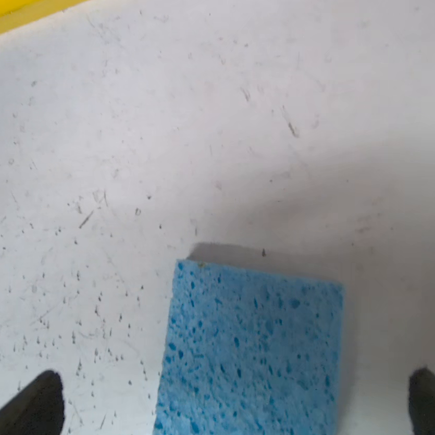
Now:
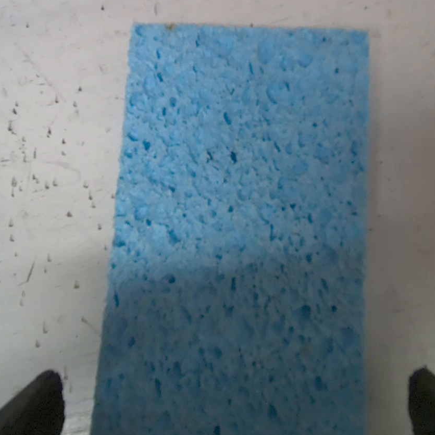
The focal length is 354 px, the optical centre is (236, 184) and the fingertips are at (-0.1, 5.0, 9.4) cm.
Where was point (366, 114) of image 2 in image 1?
[338, 354]
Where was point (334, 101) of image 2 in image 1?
[314, 339]
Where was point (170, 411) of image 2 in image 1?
out of view
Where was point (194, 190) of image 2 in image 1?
[211, 394]
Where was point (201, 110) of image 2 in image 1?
[219, 332]
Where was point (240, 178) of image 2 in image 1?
[243, 390]
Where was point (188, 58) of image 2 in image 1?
[212, 290]
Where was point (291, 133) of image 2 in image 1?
[282, 360]
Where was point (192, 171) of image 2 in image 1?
[210, 378]
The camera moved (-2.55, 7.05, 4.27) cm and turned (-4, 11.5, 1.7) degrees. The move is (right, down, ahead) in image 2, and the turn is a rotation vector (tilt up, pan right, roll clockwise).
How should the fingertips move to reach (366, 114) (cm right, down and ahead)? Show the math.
Same point in image 1: (338, 354)
Lens distortion: small, but non-square pixels can throw off triangulation
Depth: about 10.4 cm
Right of the camera: about 3.8 cm
Down from the camera: about -1.9 cm
Offset = (right, down, depth) - fingertips = (3.8, -1.9, 10.4) - (-0.1, 5.0, 9.4) = (3.9, -6.9, 1.0) cm
Is that point where the fingertips would close? no
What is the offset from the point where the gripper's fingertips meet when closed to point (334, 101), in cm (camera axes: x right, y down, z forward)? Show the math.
Same point in image 1: (314, 339)
Lens distortion: small, but non-square pixels can throw off triangulation
Depth: about 10.5 cm
Right of the camera: about 2.9 cm
Down from the camera: about -2.3 cm
Offset = (right, down, depth) - fingertips = (2.9, -2.3, 10.5) - (-0.1, 5.0, 9.4) = (3.0, -7.3, 1.1) cm
Is that point where the fingertips would close? no
